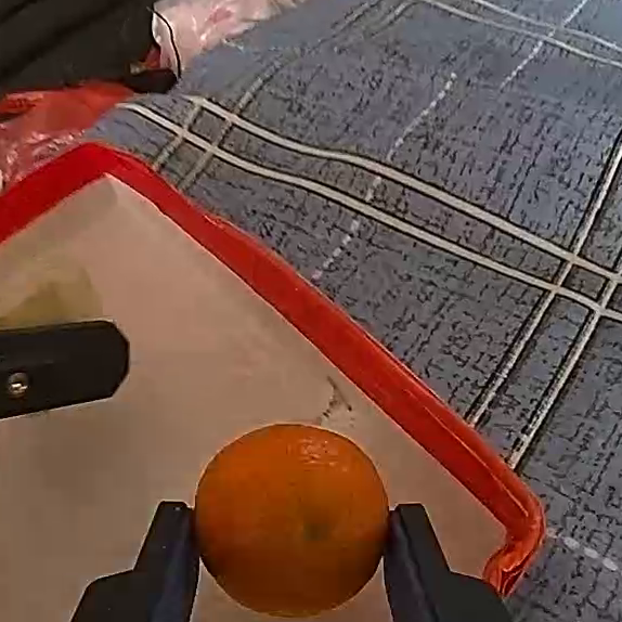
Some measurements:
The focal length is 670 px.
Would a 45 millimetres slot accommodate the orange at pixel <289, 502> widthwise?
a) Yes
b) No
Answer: a
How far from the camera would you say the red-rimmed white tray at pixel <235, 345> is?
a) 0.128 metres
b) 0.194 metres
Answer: b
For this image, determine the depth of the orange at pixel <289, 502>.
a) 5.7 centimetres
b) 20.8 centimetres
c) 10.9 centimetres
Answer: c
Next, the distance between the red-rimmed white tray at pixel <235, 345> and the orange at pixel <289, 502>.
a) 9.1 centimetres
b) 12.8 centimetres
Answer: a
